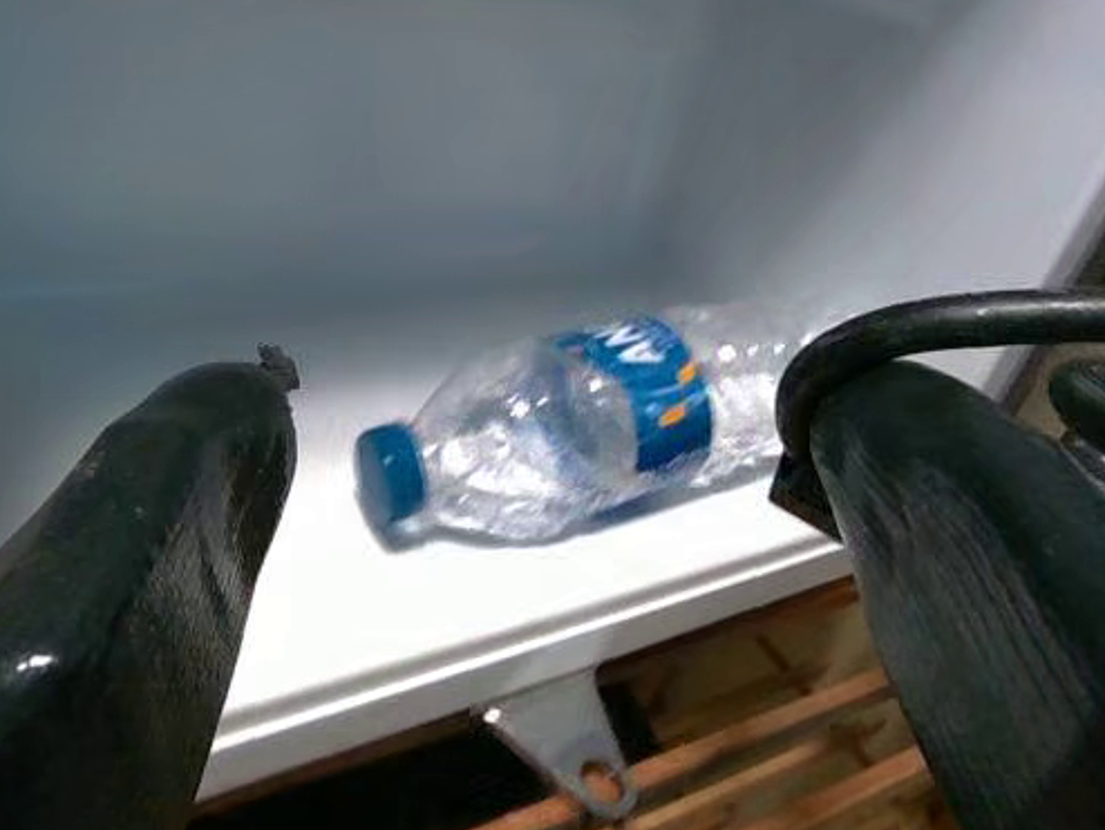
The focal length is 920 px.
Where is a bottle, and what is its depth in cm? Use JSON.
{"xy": [555, 430], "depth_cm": 31.5}
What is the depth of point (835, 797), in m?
0.284
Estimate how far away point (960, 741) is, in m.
0.072
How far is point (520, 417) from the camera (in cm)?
31.9
